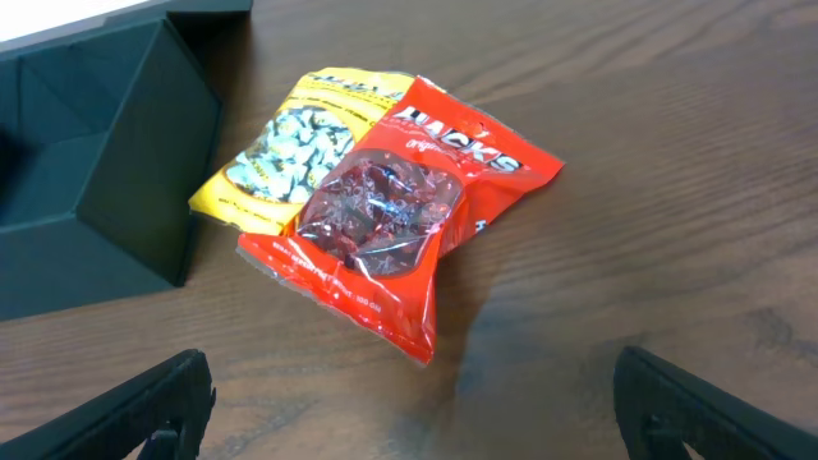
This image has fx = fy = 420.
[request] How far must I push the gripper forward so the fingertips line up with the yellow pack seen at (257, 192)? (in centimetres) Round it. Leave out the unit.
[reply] 17
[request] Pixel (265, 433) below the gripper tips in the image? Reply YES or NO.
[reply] YES
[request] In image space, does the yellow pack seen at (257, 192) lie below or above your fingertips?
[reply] above
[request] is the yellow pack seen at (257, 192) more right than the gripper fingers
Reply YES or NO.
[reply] NO
